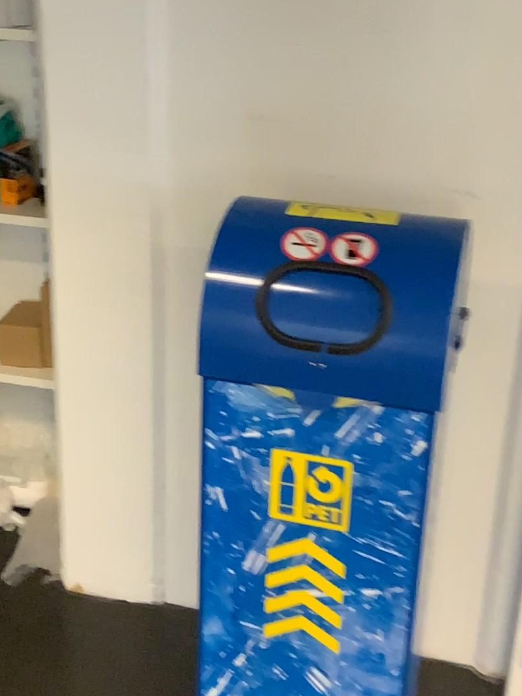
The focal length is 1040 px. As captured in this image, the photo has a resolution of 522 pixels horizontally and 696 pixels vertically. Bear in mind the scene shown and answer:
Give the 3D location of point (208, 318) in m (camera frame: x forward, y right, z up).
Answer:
(1.57, -0.08, 0.04)

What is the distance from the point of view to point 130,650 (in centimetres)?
229

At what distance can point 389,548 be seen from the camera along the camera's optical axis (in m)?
1.65

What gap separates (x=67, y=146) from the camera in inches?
78.9

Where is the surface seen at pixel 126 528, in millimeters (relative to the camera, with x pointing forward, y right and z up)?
(2345, -303, -403)

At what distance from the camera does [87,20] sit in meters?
1.90

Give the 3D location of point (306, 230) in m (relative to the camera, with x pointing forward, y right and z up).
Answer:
(1.57, 0.07, 0.18)

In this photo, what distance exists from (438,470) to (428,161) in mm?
632

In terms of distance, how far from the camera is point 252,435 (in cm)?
163

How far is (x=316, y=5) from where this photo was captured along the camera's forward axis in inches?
71.4

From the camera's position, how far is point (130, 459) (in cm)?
227

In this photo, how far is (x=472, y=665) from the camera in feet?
7.40

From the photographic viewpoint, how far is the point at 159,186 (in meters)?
2.00

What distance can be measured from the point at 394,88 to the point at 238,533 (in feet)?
2.69
